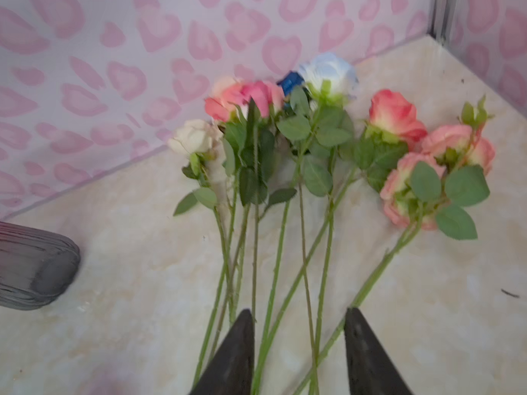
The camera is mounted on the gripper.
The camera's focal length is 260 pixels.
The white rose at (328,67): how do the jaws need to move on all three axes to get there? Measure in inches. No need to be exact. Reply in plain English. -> 2 inches to the right, 2 inches up and 12 inches forward, relative to the hand.
